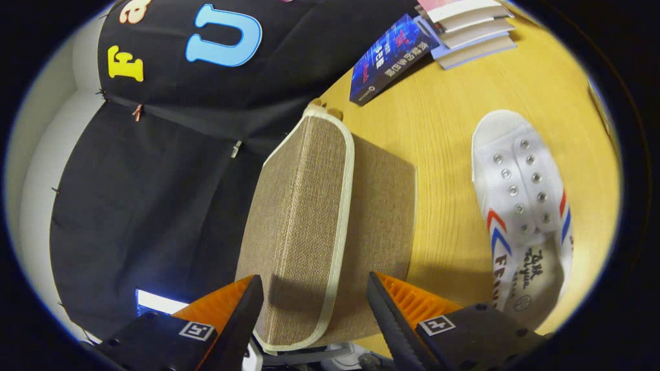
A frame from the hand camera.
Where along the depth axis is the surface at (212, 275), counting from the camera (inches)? 33.1 in
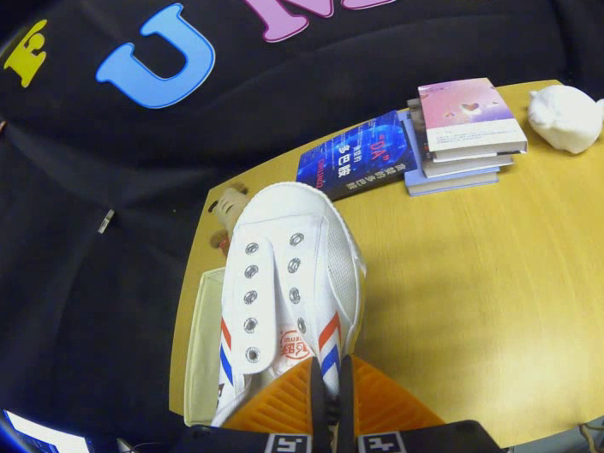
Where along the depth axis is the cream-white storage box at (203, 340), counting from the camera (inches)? 13.9 in
